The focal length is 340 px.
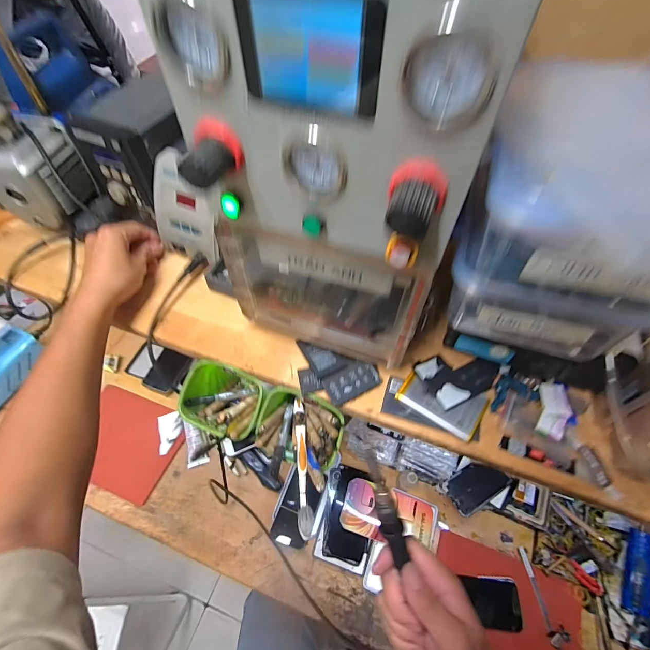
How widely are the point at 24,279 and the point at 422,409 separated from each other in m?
0.579

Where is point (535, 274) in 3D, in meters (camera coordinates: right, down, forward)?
(0.146, -0.035, 0.237)

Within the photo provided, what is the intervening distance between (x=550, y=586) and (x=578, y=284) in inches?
24.68

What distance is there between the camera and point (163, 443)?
2.367 ft

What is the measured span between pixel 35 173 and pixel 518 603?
983 millimetres

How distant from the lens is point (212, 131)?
23.8 cm

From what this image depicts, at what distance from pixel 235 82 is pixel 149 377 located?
0.762m

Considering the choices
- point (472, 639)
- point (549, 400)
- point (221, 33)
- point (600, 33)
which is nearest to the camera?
point (221, 33)

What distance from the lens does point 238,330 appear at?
1.504 ft

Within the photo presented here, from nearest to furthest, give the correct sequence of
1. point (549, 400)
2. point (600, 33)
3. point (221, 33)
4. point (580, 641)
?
point (221, 33) → point (549, 400) → point (600, 33) → point (580, 641)

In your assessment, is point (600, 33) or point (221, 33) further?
point (600, 33)

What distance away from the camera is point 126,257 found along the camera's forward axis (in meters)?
0.438

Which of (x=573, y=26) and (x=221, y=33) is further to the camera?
(x=573, y=26)

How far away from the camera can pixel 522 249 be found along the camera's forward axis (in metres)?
0.231

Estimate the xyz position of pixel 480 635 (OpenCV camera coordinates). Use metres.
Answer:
(0.126, 0.251, 0.266)

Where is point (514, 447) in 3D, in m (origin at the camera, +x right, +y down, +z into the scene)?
(0.203, 0.132, 0.361)

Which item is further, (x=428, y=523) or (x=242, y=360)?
(x=428, y=523)

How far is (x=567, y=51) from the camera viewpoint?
0.492 metres

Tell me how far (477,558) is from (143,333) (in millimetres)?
682

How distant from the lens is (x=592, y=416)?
381mm

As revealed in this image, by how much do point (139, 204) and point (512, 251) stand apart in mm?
496

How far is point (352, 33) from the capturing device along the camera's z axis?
0.580 feet

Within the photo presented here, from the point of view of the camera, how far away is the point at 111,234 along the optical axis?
1.427 ft
